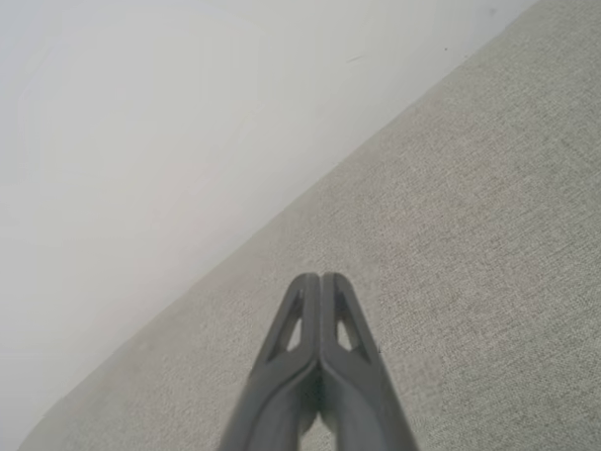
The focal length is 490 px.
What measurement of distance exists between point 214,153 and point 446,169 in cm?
30.9

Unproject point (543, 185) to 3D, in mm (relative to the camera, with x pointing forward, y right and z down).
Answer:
(236, 120, -19)

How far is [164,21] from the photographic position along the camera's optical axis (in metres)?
0.474

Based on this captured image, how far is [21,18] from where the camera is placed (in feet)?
1.482

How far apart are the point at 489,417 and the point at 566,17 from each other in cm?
26.9

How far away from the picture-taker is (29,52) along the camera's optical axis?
46.8 centimetres

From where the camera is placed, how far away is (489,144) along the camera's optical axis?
0.933ft

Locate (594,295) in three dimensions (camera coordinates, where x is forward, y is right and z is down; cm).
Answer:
(18.6, 11.4, 2.7)

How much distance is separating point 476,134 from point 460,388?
0.535 ft

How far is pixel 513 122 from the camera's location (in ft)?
0.923

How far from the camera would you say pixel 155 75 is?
1.630ft

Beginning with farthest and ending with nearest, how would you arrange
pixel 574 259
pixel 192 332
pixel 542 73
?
pixel 192 332, pixel 542 73, pixel 574 259

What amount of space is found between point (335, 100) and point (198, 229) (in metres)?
0.221

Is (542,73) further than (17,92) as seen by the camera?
No

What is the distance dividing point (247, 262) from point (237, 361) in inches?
4.43

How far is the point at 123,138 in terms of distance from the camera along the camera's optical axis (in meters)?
0.523

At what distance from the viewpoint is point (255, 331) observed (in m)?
0.345

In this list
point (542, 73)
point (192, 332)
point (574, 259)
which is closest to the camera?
point (574, 259)

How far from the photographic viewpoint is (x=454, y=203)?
27.5 centimetres

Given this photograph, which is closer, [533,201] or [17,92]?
[533,201]

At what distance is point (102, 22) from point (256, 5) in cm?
15.0

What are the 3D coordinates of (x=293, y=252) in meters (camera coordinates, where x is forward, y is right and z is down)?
(0.380, -0.006, 0.022)

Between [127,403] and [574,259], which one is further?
[127,403]
